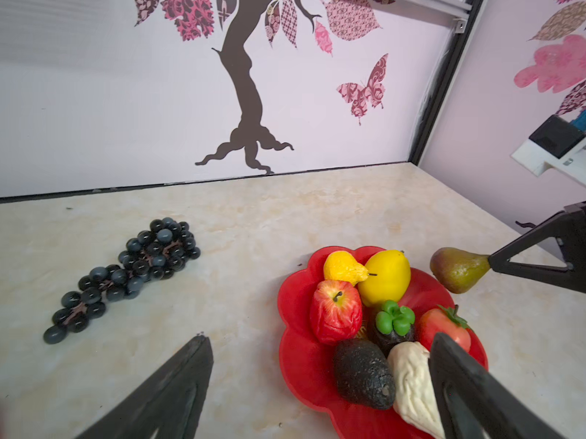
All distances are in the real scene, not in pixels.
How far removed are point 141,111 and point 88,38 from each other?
11.9 cm

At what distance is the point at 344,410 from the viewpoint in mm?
238

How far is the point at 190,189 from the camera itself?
0.558 metres

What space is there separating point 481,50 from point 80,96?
93.4cm

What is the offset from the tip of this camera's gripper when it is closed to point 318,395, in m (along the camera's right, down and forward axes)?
(0.016, 0.113, 0.146)

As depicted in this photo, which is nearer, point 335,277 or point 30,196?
point 335,277

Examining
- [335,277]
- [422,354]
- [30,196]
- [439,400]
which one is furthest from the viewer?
[30,196]

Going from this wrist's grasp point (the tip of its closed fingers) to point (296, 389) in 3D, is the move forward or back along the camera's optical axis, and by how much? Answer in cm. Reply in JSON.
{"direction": "forward", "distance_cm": 13.9}

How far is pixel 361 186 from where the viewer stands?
65.4 centimetres

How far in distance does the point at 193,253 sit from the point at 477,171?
2.613 ft

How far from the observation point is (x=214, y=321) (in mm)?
336

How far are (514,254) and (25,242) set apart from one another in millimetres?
642

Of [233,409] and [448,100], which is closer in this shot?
[233,409]

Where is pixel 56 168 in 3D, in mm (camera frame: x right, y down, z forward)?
(-437, -90, 501)

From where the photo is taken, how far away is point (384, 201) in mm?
610

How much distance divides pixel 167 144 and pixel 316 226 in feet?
1.183

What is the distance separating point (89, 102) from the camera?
18.40 inches

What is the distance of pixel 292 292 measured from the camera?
1.071 feet

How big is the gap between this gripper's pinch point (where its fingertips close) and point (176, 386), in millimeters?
47

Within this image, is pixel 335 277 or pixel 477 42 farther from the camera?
pixel 477 42

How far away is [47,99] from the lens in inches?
17.48

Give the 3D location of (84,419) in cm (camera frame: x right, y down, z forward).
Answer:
(-19.2, 17.3, 25.6)

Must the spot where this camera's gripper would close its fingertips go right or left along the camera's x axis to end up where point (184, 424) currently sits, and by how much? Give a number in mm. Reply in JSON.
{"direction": "left", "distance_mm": 45}

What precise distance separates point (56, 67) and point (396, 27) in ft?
2.358

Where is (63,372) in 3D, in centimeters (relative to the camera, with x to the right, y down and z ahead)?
(-23.3, 14.7, 28.2)

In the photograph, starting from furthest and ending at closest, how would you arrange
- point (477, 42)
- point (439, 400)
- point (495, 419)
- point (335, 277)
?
point (477, 42) → point (335, 277) → point (439, 400) → point (495, 419)

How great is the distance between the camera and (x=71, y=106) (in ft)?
1.511
